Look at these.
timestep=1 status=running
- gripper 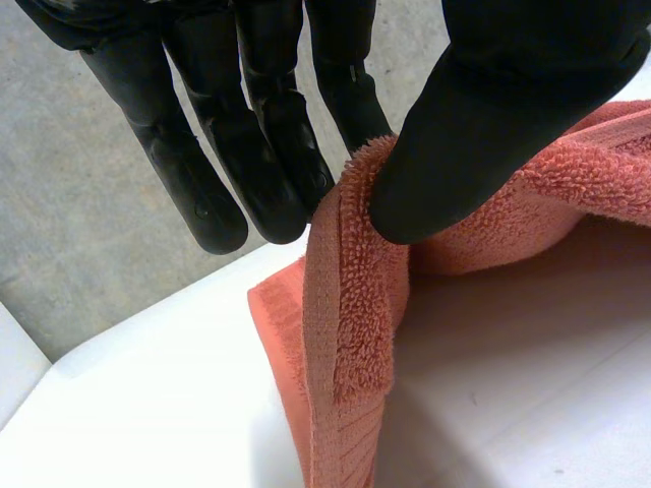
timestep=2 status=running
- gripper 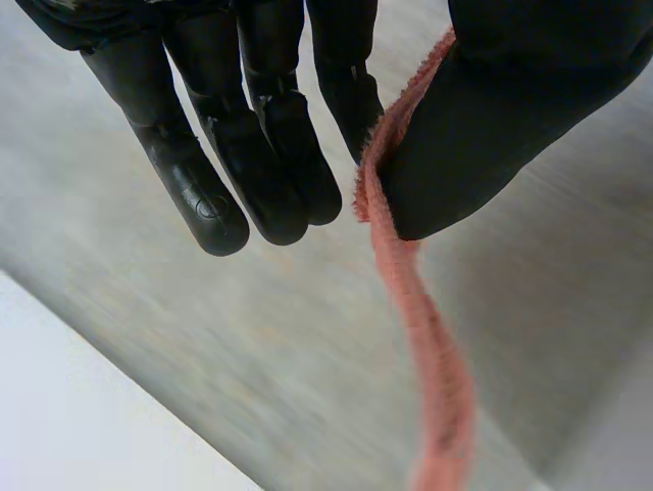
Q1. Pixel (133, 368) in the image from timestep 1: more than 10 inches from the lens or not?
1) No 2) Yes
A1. 2)

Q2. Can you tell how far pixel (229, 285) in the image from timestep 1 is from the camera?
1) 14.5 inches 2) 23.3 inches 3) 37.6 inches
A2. 2)

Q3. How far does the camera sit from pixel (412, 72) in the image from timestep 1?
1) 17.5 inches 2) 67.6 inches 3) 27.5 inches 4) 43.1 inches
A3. 3)

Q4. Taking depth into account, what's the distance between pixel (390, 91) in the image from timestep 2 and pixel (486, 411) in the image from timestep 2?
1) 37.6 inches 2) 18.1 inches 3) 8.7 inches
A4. 2)

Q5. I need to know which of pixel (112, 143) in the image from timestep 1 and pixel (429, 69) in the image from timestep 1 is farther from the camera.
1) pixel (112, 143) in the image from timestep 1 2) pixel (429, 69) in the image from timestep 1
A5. 2)

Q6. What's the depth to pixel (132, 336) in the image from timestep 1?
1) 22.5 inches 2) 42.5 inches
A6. 1)

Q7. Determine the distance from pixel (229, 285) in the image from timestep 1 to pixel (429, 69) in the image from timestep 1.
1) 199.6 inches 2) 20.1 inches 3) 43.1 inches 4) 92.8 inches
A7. 2)

